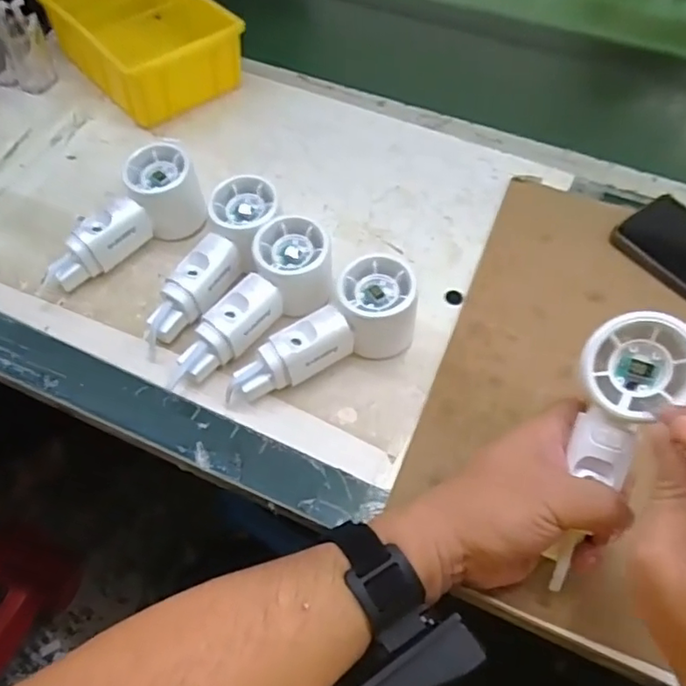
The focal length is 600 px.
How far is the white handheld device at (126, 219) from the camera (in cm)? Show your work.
Opposite edges: (43, 281), (206, 204)
True size ≈ 15.0 cm
Apparent size = √((206 - 43)² + (281 - 204)²) = 180 px
Depth = focal length × true size / apparent size = 600 × 15.0 / 180 = 50.0 cm
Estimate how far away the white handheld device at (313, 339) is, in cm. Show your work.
Opposite edges: (232, 377), (416, 317)
True size ≈ 14.1 cm
Apparent size = √((416 - 232)² + (377 - 317)²) = 194 px
Depth = focal length × true size / apparent size = 600 × 14.1 / 194 = 43.6 cm
